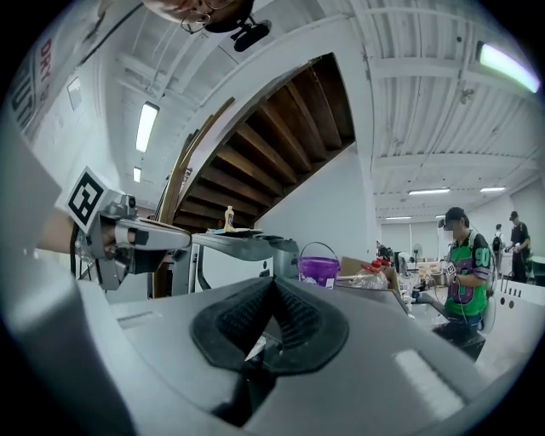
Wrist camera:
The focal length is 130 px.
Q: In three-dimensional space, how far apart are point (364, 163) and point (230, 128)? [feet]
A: Roughly 6.2 feet
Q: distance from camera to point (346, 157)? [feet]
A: Roughly 5.3 feet
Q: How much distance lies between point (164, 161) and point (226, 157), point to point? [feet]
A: Roughly 7.8 feet
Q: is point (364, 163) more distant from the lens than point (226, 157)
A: Yes
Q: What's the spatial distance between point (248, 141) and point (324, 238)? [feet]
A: Roughly 4.7 feet
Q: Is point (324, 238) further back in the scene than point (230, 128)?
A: Yes
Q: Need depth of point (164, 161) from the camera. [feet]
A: Roughly 7.3 feet
